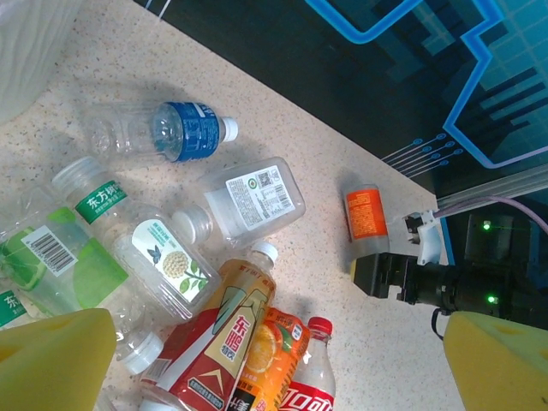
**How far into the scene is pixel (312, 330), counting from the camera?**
39.2 cm

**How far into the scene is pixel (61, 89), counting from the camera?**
32.5 cm

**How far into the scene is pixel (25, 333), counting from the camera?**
7.4 cm

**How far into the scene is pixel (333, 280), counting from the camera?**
49.7 cm

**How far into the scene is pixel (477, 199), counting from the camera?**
79.5 cm

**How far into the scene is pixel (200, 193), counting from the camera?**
34.0 cm

